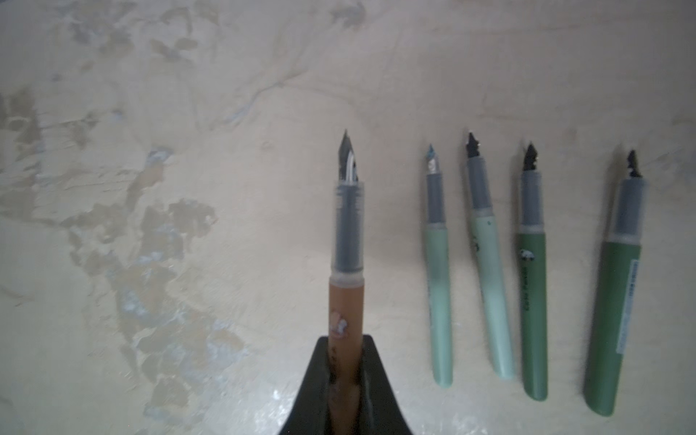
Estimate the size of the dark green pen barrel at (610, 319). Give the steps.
Real span ≈ 7.9 cm
Opposite edges: (596, 412), (622, 243)
Span in pixels = sqrt((622 - 596)^2 + (412 - 243)^2) = 171 px
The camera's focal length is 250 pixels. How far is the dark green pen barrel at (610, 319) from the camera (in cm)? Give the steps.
Depth = focal length * real span / span in pixels = 250 * 7.9 / 171 = 11.5 cm
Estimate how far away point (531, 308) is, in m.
0.13
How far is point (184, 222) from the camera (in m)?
0.17
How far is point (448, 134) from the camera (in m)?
0.14
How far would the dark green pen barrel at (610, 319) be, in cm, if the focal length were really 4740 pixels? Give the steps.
Depth = focal length * real span / span in pixels = 4740 * 7.9 / 171 = 219.0 cm
